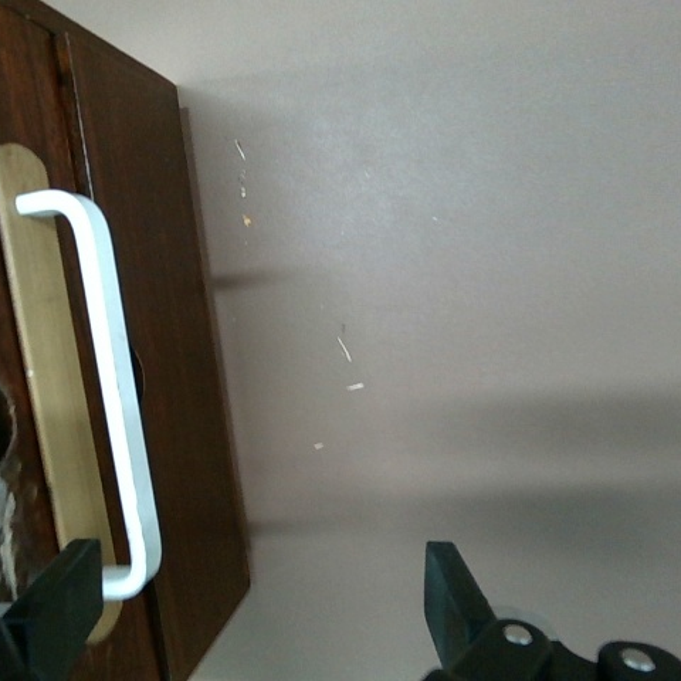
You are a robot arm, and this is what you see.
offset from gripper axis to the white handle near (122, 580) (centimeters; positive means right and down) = [-6.0, 3.6]
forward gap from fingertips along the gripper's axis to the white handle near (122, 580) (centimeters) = 5.1
